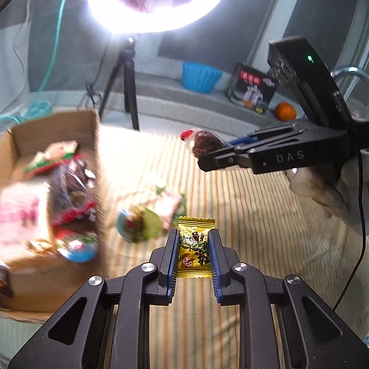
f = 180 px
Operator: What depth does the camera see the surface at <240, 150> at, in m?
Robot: 0.142 m
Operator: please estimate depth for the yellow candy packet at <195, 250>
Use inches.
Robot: 4.4 in
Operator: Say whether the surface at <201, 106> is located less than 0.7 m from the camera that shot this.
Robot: yes
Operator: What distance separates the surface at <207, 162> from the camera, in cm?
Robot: 17.7 cm
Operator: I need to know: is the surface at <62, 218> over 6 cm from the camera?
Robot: yes
